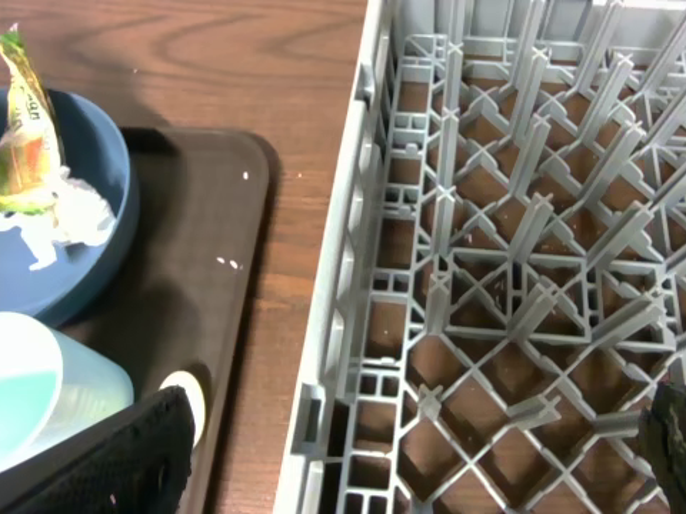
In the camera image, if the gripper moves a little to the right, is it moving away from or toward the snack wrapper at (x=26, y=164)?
away from
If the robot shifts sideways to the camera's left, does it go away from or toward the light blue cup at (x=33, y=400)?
toward
